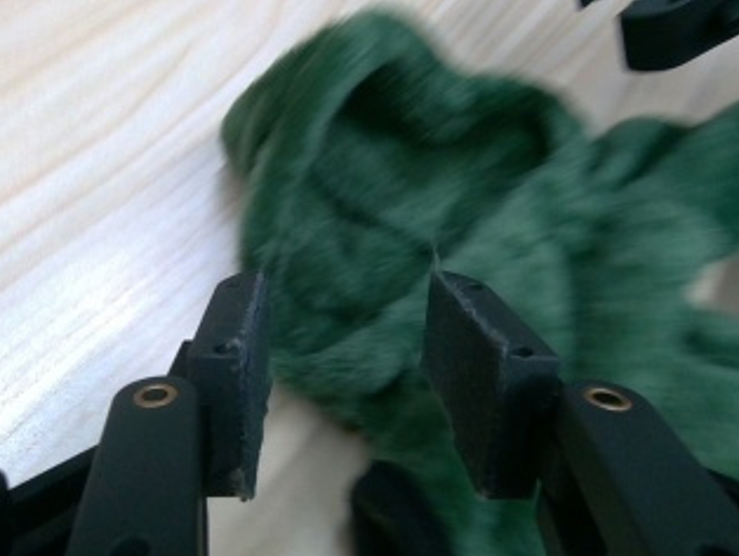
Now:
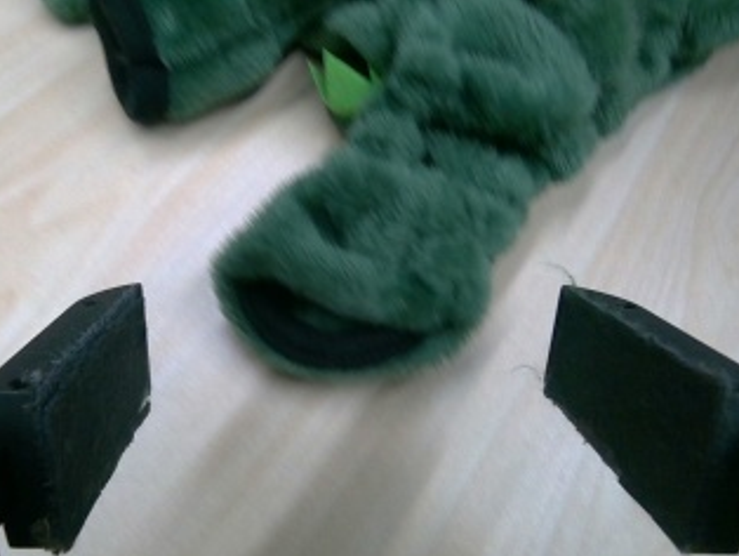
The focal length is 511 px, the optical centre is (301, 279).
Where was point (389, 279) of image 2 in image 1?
moved
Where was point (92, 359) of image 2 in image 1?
on the gripper
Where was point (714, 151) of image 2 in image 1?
out of view
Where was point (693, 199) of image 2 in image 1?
out of view
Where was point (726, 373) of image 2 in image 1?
on the gripper
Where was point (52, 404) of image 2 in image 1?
on the gripper
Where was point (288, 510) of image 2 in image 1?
out of view
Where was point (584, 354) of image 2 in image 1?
on the gripper
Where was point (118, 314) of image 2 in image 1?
on the gripper
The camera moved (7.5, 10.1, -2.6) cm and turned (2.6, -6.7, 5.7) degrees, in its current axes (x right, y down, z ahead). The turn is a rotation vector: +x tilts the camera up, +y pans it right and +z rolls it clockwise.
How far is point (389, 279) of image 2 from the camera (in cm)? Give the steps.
In image 1: it moved, so can't triangulate
Estimated depth ≈ 12.1 cm
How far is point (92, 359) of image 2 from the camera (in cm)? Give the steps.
In image 1: it moves with the camera, so can't triangulate
Estimated depth ≈ 6.9 cm
